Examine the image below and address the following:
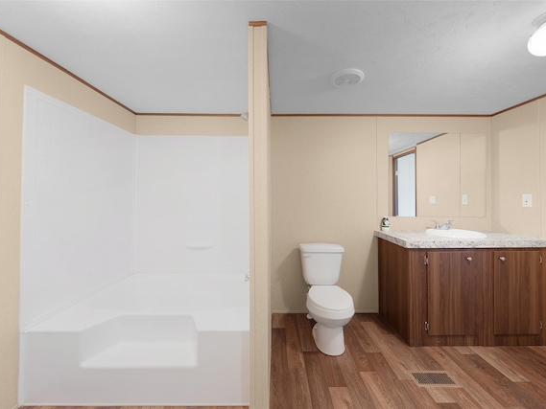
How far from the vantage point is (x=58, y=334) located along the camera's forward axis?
159 centimetres

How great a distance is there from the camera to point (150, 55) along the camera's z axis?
5.38ft

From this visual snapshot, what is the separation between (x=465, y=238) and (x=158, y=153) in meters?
3.00

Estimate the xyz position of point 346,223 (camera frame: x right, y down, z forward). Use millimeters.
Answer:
(789, 204, 2761)

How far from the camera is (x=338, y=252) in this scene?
2486 mm

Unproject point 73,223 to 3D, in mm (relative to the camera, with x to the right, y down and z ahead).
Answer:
(-1479, 142, 1965)

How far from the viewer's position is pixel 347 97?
2281mm

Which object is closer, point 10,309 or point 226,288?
point 10,309

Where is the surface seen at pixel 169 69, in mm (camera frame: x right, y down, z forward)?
(-717, -939, 1823)

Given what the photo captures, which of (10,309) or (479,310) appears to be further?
(479,310)

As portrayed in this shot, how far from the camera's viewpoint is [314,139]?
2.77 m

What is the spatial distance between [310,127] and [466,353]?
2.41 metres

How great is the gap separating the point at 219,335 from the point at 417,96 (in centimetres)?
245

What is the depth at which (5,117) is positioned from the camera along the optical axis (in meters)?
1.46

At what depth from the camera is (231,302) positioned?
2.36 m

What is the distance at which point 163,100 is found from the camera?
238 centimetres

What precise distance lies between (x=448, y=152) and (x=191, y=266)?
2972mm

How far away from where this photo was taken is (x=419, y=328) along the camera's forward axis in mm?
2114

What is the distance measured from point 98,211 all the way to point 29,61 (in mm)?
1115

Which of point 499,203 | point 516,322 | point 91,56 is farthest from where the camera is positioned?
point 499,203

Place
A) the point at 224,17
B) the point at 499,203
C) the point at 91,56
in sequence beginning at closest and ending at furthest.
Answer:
the point at 224,17 < the point at 91,56 < the point at 499,203

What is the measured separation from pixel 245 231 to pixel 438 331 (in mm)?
1909

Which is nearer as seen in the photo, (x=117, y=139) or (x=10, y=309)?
(x=10, y=309)
